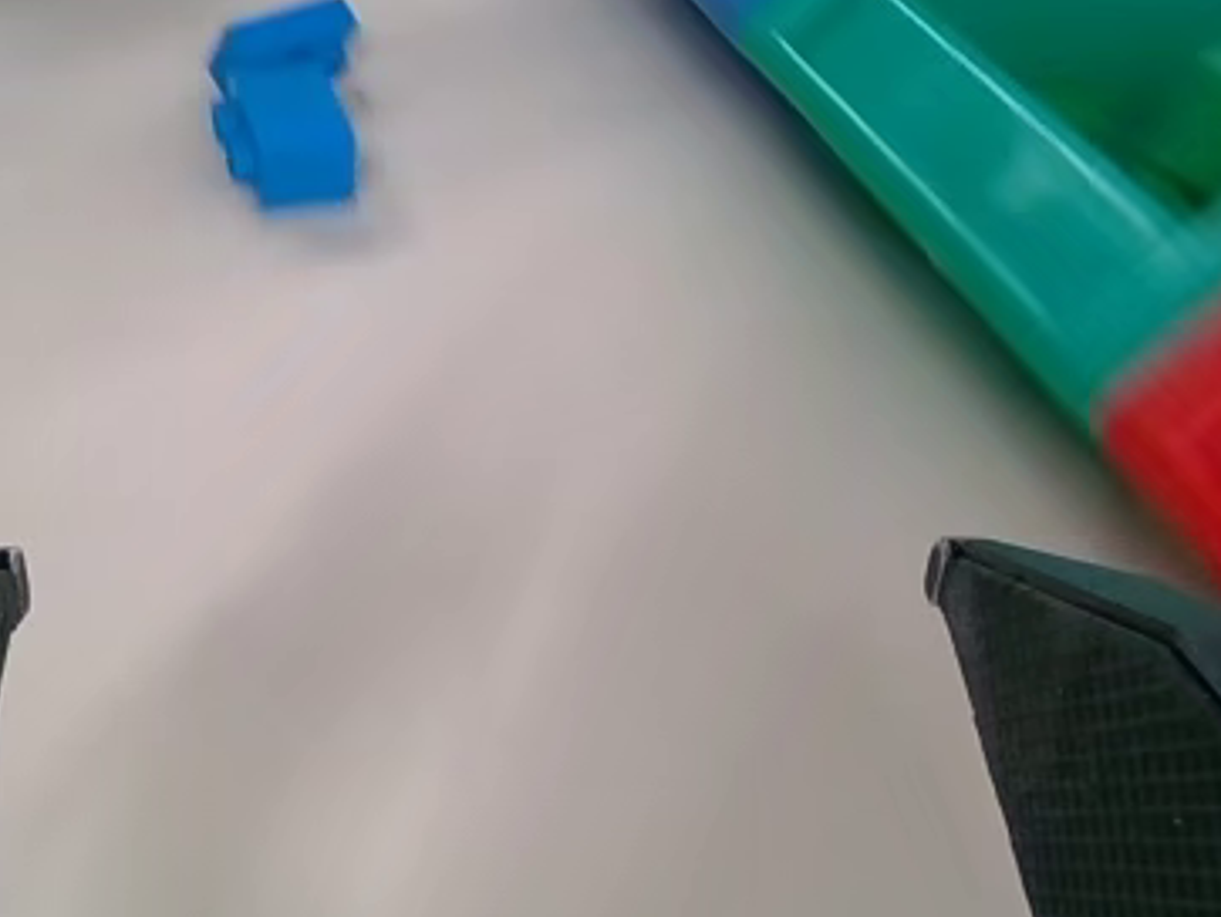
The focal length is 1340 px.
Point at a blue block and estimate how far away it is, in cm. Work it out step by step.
Position in the image: (281, 119)
Endpoints: (223, 146), (354, 130)
Apparent span = sqrt((354 - 223)**2 + (146 - 130)**2) = 132 px
Physical span ~ 2.6 cm
Depth = focal length * physical span / apparent span = 1340 * 2.6 / 132 = 26.4 cm
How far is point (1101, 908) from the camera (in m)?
0.079
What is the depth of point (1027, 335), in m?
0.211
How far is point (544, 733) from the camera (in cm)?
17.7
